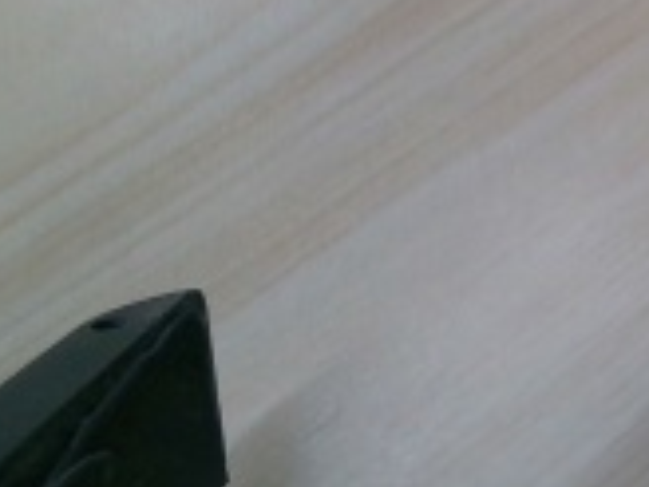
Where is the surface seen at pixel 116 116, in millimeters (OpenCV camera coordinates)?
(-31, -19, 143)

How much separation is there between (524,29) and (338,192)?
0.043 metres

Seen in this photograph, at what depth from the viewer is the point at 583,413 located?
11.2cm

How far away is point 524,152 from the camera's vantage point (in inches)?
5.18

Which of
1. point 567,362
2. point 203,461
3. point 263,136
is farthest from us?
point 263,136

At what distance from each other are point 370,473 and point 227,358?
0.025m

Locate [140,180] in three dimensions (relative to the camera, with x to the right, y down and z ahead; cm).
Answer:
(-2.6, -0.9, 13.7)

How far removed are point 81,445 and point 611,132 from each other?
93 mm

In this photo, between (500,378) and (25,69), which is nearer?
(500,378)

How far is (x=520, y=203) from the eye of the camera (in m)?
0.127

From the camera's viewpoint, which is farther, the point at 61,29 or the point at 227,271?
the point at 61,29

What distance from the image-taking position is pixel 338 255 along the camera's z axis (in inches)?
5.01

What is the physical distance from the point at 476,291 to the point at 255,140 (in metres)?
0.042

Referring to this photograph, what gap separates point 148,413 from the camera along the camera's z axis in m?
0.082

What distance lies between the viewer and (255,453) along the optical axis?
116 mm

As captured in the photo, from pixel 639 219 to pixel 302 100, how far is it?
0.183ft

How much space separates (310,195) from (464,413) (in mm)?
41

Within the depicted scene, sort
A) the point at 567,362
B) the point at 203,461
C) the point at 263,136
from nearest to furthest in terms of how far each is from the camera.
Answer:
1. the point at 203,461
2. the point at 567,362
3. the point at 263,136

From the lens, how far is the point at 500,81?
0.138 meters

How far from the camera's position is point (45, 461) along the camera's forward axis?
0.069 metres

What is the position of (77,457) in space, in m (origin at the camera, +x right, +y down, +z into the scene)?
(-0.019, 0.017, 0.072)

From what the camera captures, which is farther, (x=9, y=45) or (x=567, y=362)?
(x=9, y=45)

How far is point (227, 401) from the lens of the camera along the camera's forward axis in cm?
11.9
